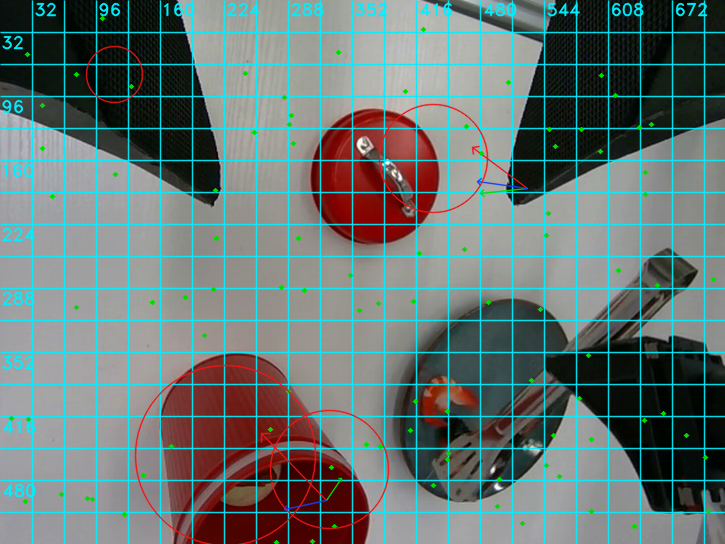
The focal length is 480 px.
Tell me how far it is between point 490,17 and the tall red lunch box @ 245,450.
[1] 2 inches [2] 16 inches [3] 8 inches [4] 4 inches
2
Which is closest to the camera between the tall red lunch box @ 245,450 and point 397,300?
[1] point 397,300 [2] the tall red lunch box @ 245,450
2
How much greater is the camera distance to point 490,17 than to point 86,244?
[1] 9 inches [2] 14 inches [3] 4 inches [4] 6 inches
3
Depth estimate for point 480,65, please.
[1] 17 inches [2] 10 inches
1
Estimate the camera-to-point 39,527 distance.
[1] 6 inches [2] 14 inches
2
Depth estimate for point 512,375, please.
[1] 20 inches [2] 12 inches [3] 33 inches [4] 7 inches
1
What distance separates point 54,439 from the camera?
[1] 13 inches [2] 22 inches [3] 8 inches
1
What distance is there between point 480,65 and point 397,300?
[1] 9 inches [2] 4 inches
1
